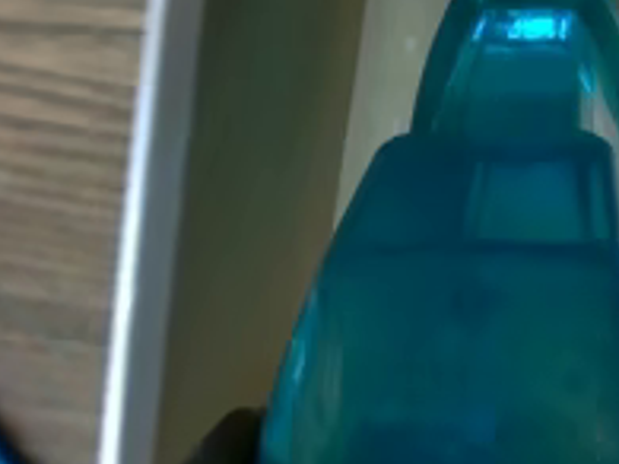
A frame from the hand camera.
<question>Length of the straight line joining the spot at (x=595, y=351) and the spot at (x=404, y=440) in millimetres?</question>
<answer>14</answer>
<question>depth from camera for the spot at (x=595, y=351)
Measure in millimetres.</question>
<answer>68</answer>
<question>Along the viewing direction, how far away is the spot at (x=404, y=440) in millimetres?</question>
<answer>68</answer>
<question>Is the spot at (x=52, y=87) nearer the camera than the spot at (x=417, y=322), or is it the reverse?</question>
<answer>spot at (x=417, y=322)</answer>
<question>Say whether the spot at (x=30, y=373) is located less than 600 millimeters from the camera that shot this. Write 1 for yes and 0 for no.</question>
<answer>1</answer>
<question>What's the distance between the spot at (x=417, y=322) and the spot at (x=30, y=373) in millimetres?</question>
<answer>215</answer>
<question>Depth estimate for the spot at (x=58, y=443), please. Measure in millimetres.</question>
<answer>275</answer>
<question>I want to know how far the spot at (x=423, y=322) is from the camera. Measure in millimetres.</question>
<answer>70</answer>
